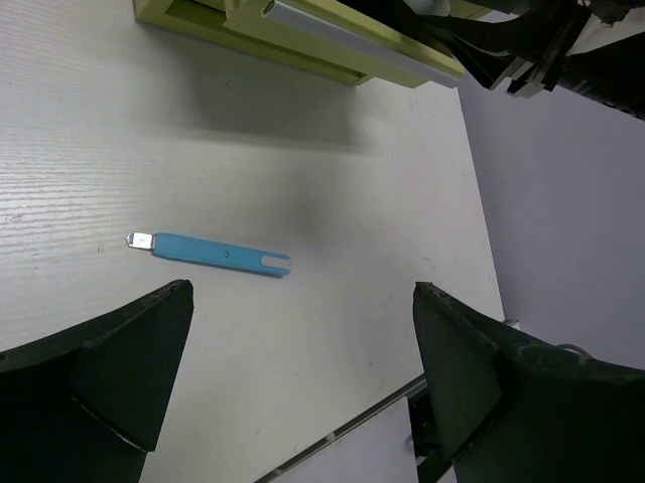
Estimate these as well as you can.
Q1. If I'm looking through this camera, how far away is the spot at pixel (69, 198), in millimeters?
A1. approx. 256mm

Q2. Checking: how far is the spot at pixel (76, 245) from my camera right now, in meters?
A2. approx. 0.254m

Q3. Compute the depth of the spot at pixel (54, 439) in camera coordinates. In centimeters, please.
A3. approx. 7.3cm

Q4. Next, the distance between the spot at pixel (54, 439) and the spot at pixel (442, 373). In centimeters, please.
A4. approx. 9.5cm

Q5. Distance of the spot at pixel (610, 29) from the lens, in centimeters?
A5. approx. 21.3cm

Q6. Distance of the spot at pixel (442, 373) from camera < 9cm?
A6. nope

